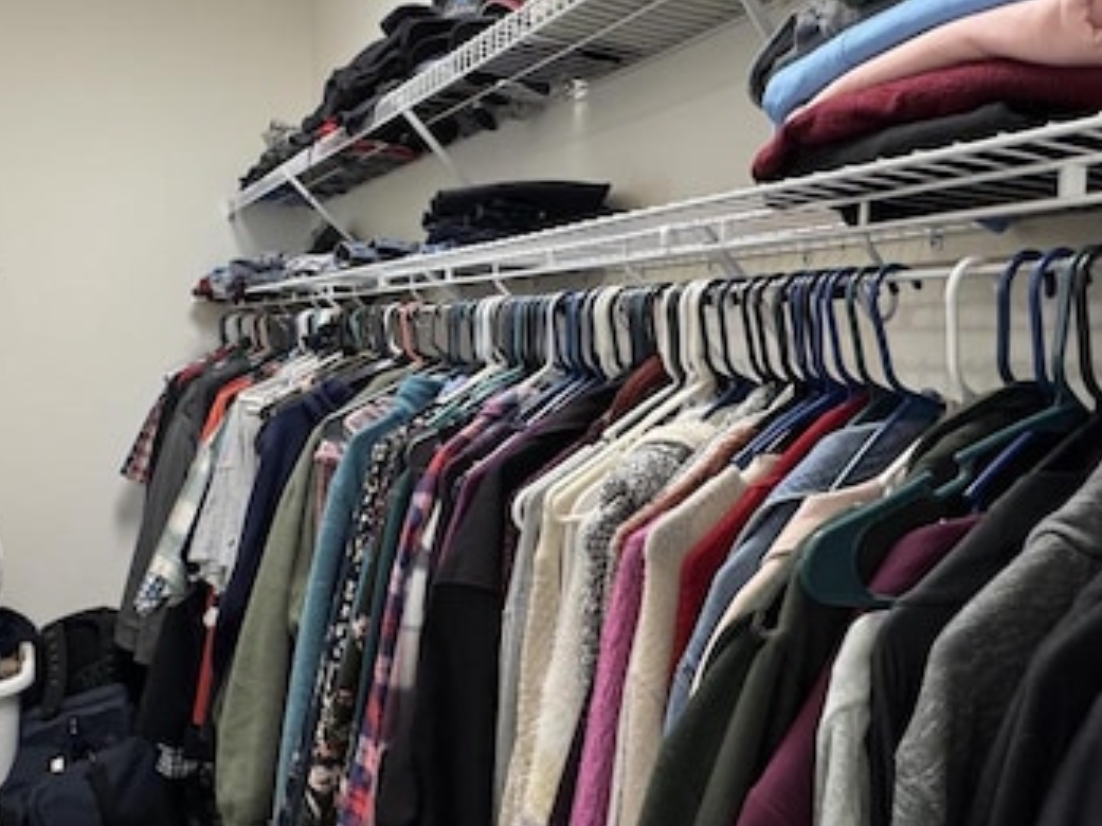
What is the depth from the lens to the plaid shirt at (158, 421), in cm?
269.3
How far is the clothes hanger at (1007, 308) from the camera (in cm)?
70.4
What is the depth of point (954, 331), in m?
0.728
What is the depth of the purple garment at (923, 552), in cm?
57.4
